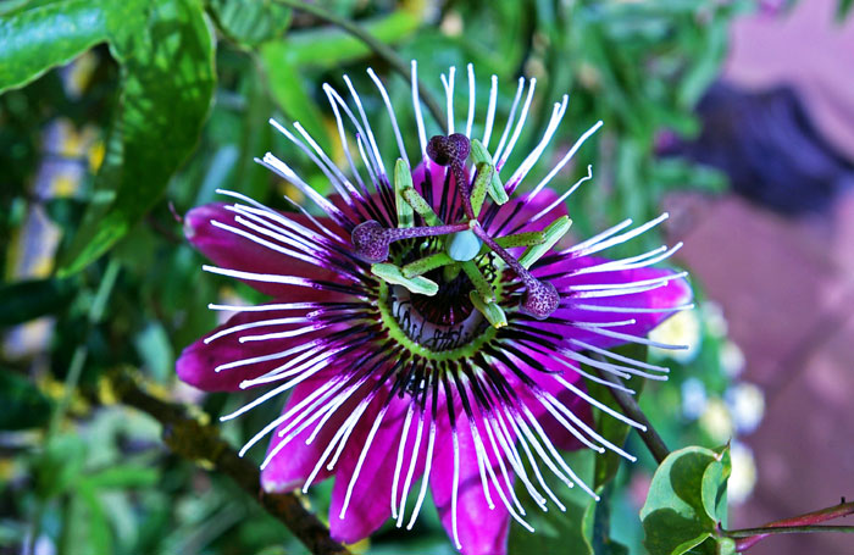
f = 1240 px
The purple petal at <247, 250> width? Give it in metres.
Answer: 0.013 m.
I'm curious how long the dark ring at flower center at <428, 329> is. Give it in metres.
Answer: 0.021 m.
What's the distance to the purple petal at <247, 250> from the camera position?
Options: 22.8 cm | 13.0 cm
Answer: 22.8 cm
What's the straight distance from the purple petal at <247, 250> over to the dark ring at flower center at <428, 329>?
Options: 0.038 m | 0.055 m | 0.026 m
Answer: 0.038 m
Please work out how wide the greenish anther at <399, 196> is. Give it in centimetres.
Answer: 0.3 cm.
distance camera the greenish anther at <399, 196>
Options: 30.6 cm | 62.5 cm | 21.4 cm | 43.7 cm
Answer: 21.4 cm
